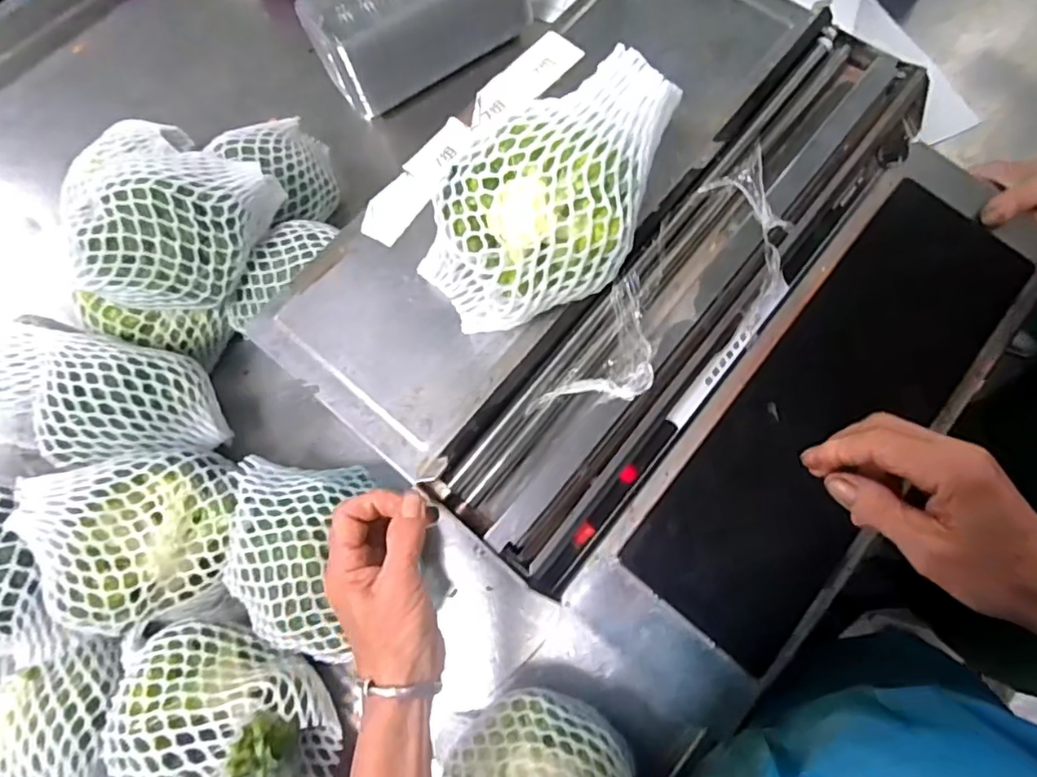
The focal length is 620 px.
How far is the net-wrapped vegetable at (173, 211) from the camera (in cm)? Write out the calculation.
Edges: (60, 203), (283, 203)
Physical span ≈ 19.1 cm
Apparent span = 283 - 60 = 223 px
Depth = focal length * physical span / apparent span = 620 * 19.1 / 223 = 53.1 cm
